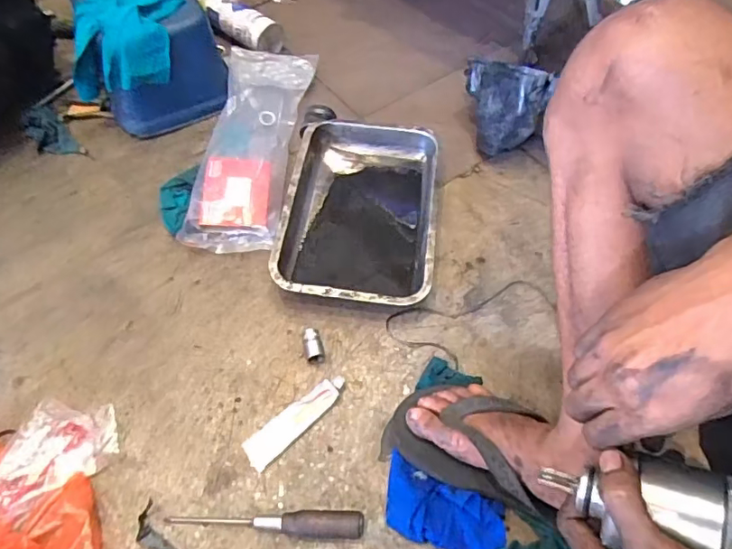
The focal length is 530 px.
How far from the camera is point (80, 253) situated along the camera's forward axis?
817mm

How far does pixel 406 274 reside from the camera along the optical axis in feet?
2.564

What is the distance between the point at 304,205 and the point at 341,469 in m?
0.391

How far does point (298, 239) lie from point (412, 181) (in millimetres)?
215

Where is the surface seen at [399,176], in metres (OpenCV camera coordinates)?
(0.055, -0.158, 0.858)

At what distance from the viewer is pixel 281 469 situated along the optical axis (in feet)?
2.028

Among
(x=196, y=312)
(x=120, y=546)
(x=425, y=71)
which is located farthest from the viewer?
(x=425, y=71)

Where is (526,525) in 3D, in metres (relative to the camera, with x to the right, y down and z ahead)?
(0.175, 0.273, 0.571)

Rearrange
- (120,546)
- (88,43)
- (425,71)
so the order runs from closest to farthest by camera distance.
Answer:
(120,546) < (88,43) < (425,71)

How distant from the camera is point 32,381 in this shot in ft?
2.277

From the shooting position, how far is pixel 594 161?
0.344m

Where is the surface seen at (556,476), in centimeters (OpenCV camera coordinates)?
(12.4, 13.2, 34.3)

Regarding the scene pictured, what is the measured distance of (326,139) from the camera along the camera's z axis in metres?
0.878

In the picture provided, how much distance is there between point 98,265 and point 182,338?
194 mm

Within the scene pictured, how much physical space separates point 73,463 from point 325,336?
0.324 m

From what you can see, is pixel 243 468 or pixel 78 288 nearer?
pixel 243 468

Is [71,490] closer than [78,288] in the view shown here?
Yes

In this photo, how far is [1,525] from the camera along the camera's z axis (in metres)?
0.565

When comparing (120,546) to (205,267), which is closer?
(120,546)

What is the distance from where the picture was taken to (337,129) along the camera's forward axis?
0.873 m

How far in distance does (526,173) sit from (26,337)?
773mm

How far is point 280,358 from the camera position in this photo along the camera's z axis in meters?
0.694

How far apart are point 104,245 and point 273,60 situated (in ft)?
1.562
